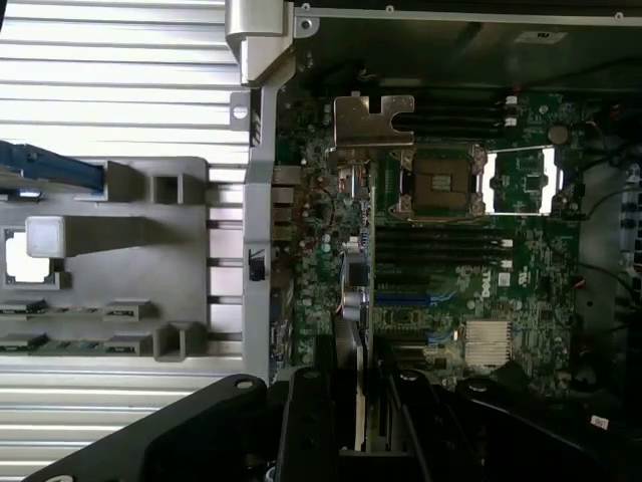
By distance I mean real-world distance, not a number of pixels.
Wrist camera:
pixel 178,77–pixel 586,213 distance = 44.0 centimetres
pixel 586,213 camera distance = 39.8 centimetres
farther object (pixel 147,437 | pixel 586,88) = Pixel 586,88
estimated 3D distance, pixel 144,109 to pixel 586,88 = 43.3 centimetres
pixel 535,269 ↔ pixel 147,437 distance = 39.9 centimetres
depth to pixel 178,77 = 40.2 centimetres
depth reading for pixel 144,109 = 40.5 centimetres
